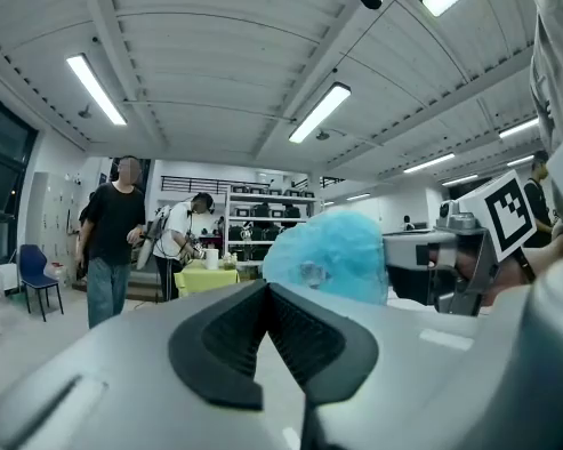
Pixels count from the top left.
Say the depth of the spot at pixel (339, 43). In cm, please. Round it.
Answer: Estimated at 96 centimetres.
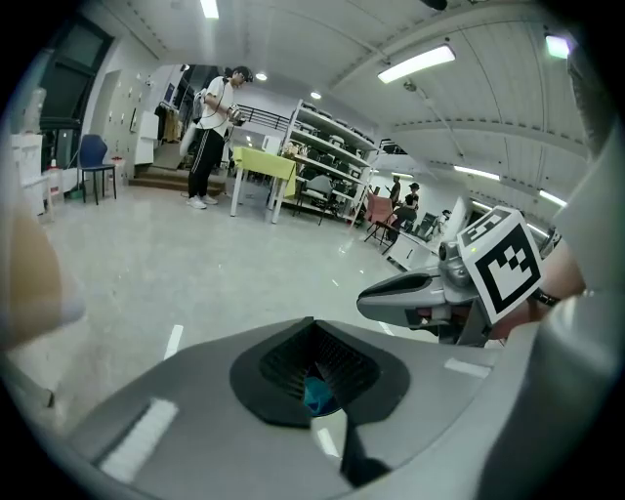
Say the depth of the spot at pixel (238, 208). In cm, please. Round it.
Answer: Estimated at 200 centimetres.
